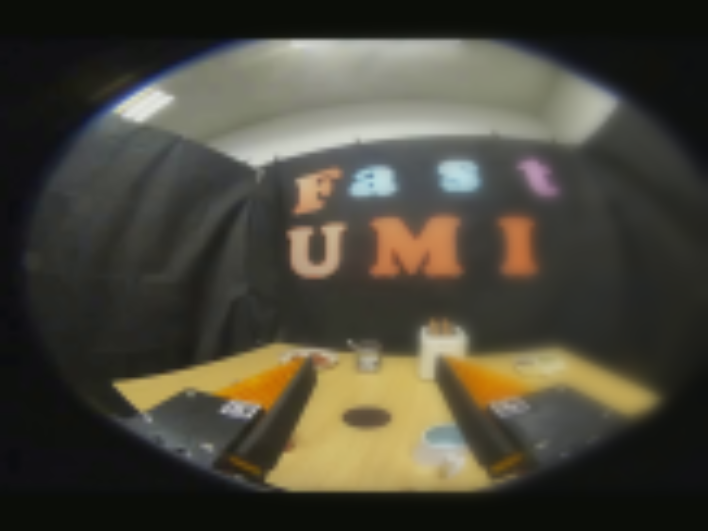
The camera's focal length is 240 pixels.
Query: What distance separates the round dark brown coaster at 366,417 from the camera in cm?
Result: 42.8 cm
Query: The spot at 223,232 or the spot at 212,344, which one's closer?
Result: The spot at 212,344
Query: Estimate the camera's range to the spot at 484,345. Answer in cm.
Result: 81.7 cm
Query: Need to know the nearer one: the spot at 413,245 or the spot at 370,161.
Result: The spot at 413,245
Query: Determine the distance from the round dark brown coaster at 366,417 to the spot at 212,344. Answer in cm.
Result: 96.8 cm
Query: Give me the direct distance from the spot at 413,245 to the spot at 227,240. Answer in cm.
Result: 100.0 cm
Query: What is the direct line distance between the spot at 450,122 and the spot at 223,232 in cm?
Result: 154.0 cm
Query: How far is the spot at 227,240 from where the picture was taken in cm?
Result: 123.5 cm
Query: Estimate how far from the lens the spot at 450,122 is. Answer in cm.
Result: 115.2 cm
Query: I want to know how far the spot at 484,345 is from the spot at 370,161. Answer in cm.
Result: 111.8 cm
